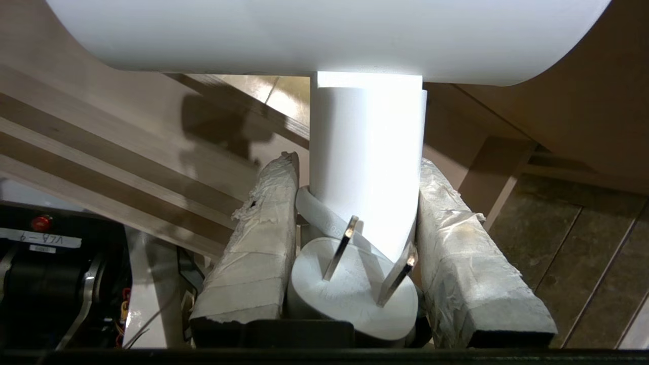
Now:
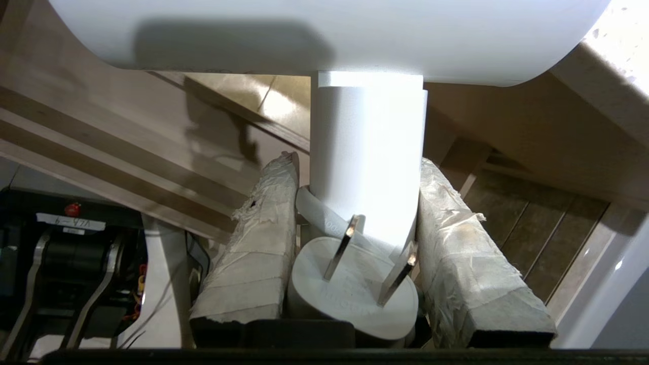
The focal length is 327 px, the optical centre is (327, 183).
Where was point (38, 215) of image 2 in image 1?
[1, 230]
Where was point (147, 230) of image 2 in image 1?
[132, 246]
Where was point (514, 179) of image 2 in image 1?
[559, 182]
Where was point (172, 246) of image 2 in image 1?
[161, 265]
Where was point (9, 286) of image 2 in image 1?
out of view
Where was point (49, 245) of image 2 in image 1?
[14, 267]
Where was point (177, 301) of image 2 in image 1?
[167, 331]
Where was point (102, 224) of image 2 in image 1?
[78, 240]
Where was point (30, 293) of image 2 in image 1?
out of view
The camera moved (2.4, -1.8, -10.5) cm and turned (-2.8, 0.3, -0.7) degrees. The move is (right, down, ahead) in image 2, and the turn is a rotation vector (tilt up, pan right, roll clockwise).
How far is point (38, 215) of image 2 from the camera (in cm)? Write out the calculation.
Same point in image 1: (1, 230)
Lens distortion: small
With the camera's turn undone = (1, 230) rotated by (2.8, -0.3, 0.7) degrees = (-1, 210)
Parallax in x = -1 - 38 = -39 px
Pixels from centre = -1 - 327 = -328 px
Depth = (focal length * move right - pixels from centre * move ahead) / parallax = (327 * 2.4 - (-328) * (-10.5)) / (-39) = (784.8 - 3444) / (-39) = -2659.2 / (-39) = 68.2 cm
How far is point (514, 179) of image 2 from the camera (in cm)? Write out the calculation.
Same point in image 1: (559, 182)
Lens distortion: small
With the camera's turn undone = (559, 182) rotated by (2.8, -0.3, 0.7) degrees = (557, 169)
Parallax in x = 557 - 514 = 43 px
Pixels from centre = 557 - 327 = 230 px
Depth = (focal length * move right - pixels from centre * move ahead) / parallax = (327 * 2.4 - 230 * (-10.5)) / 43 = (784.8 - (-2415)) / 43 = 3199.8 / 43 = 74.4 cm
